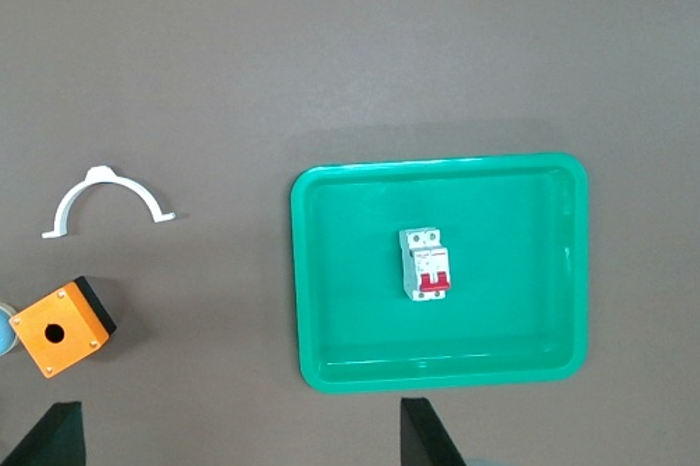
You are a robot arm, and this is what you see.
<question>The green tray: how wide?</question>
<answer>33.2 cm</answer>
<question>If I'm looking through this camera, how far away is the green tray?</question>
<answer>64.0 cm</answer>
